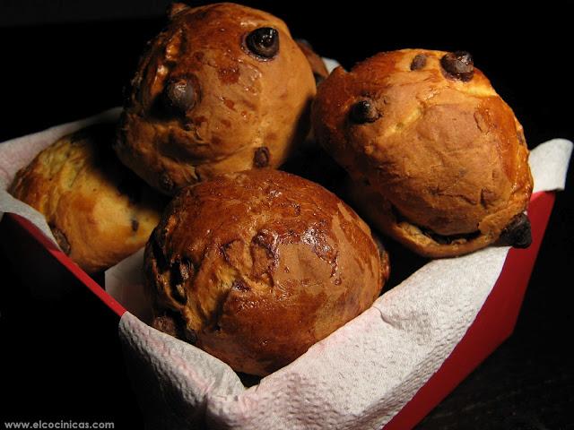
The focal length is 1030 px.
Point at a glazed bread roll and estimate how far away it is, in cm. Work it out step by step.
Pixel: (259, 268)
Endpoints: (146, 273), (387, 261)
Size in pixels = sqrt((387 - 146)**2 + (273 - 261)**2) = 241 px
True size ~ 7.5 cm
Depth = focal length * true size / size in pixels = 1030 * 7.5 / 241 = 32.1 cm
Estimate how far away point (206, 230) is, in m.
0.321
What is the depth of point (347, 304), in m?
0.326
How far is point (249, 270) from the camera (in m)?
0.315
